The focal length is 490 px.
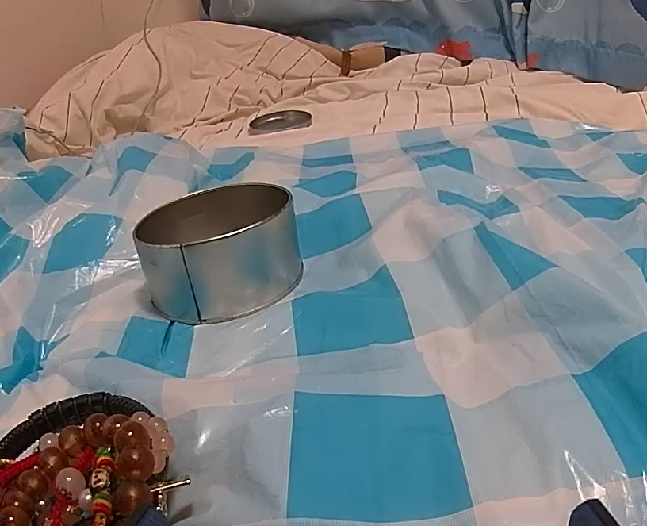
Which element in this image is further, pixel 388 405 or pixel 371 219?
pixel 371 219

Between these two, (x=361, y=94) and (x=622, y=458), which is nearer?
(x=622, y=458)

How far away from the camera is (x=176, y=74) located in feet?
3.122

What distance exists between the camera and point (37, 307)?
311mm

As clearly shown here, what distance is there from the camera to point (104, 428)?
14.9cm

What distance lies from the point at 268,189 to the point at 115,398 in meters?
0.184

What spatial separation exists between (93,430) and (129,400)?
28 mm

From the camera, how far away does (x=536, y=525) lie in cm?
11.8

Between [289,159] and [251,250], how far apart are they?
30.1 cm

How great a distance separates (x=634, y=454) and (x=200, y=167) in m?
0.463

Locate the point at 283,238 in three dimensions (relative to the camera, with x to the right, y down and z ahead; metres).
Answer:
(-0.023, -0.014, 0.282)

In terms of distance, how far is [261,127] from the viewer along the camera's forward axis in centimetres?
77.3

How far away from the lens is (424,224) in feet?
0.938

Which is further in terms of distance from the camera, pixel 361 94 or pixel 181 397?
pixel 361 94

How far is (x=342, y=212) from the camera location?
1.175ft

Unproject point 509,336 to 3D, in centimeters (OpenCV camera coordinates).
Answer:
(8.4, 3.1, 20.8)

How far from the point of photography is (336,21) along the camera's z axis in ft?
3.612

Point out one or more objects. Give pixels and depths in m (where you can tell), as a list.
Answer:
- striped cream bedding (444, 94): 0.809 m
- tin (220, 263): 0.261 m
- white cable (145, 30)
